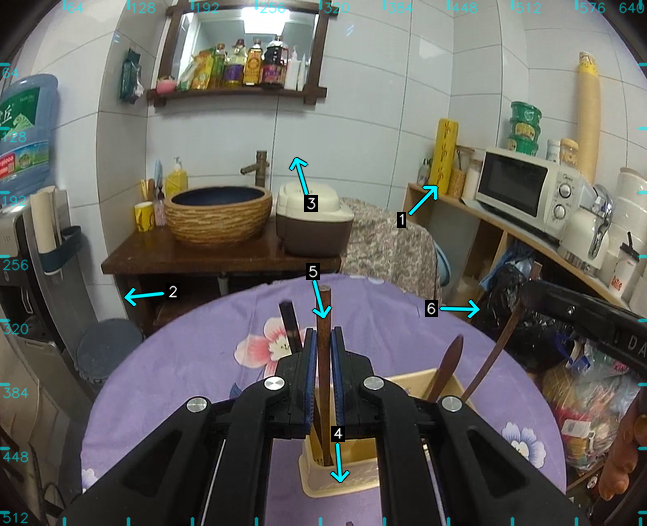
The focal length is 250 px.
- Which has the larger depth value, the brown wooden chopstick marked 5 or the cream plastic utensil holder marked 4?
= cream plastic utensil holder
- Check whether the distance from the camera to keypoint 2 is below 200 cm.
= yes
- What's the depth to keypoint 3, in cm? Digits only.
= 103.6
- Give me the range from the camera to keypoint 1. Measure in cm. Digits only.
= 103.5
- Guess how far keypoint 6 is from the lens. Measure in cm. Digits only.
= 75.4
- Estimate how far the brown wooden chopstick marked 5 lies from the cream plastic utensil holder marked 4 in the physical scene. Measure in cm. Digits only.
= 15.6
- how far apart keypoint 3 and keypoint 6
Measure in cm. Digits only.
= 94.5
